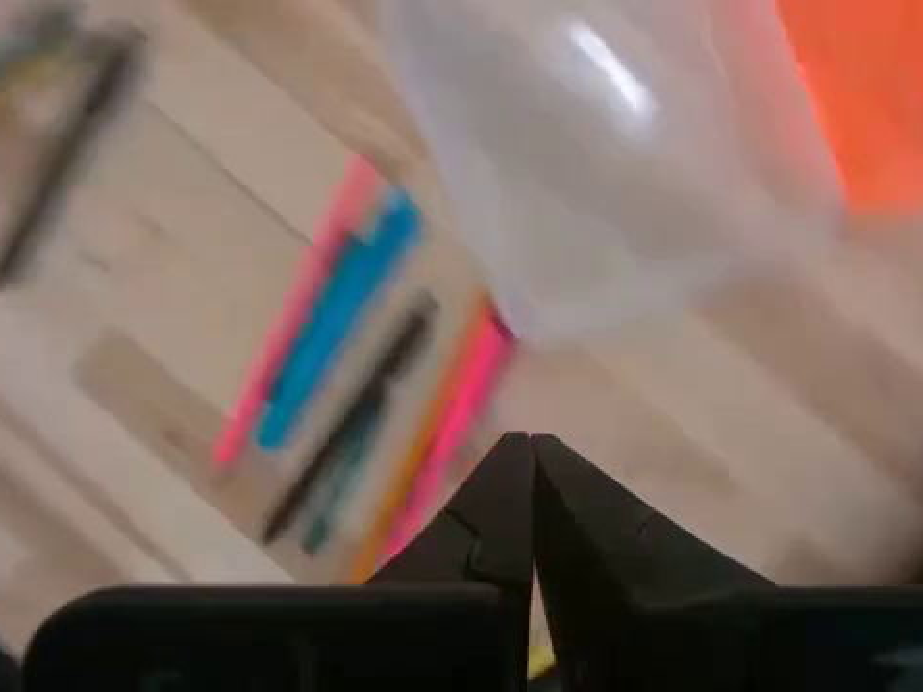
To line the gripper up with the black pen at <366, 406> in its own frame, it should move 6 cm to the left and 7 cm down.
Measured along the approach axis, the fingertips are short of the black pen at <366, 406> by 17 cm.
